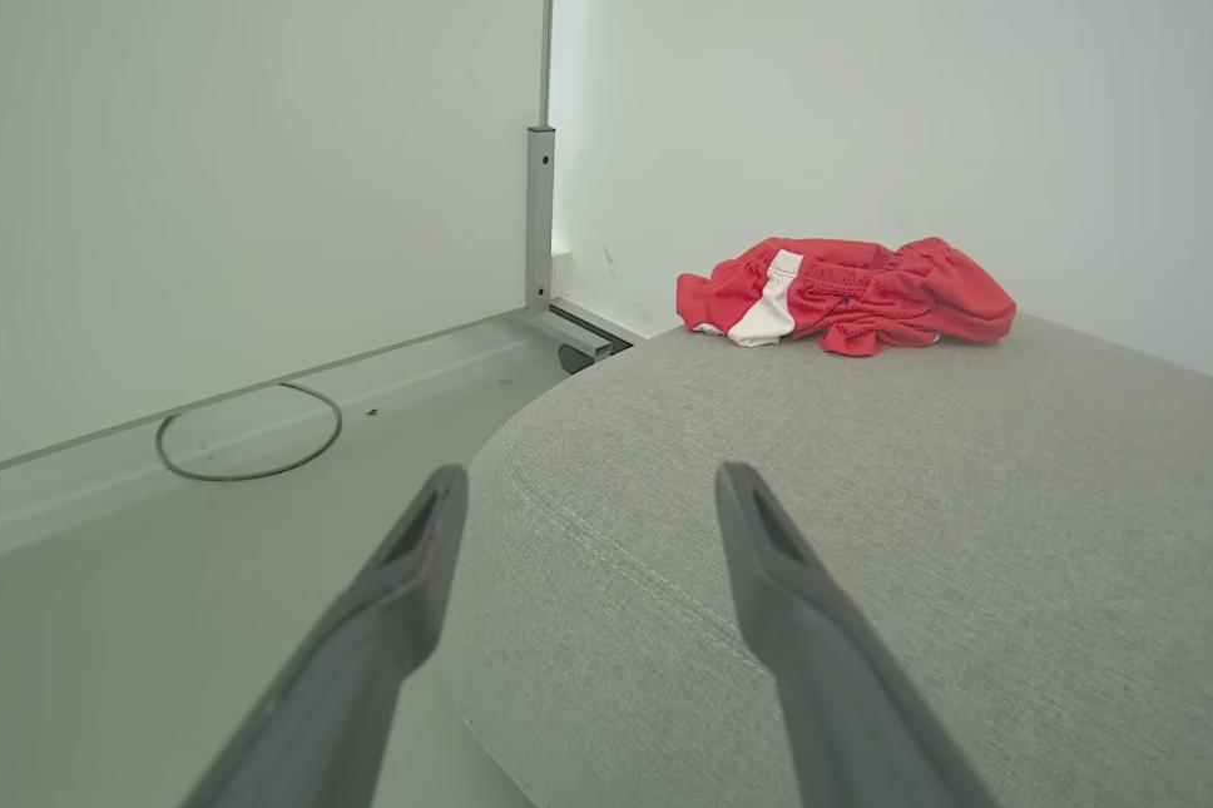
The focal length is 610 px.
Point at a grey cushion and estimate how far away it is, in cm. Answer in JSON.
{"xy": [1092, 523], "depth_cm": 27.7}
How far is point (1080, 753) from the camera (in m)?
0.21
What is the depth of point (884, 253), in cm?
50.0
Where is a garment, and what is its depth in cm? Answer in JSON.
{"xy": [858, 291], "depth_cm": 41.6}
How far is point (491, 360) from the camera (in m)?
1.11
